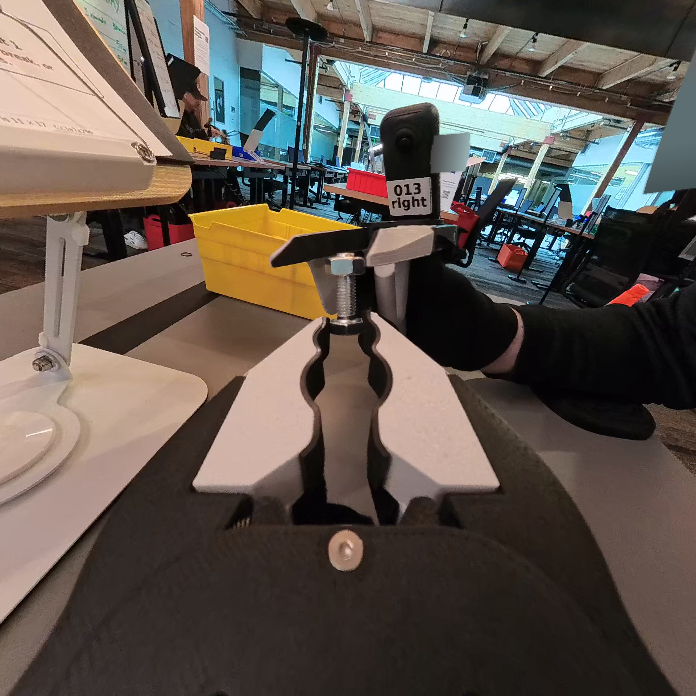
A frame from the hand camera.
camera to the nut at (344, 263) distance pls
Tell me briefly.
12.8cm or so.

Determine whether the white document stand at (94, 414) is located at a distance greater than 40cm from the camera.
no

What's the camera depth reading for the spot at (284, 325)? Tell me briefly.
38.6cm, roughly.

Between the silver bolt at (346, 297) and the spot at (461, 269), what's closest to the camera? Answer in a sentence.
That's the silver bolt at (346, 297).

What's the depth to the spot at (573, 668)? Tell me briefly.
Looks like 3.8cm.

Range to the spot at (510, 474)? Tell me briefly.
6.5cm, roughly.

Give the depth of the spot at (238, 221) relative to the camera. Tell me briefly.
47.0cm from the camera.

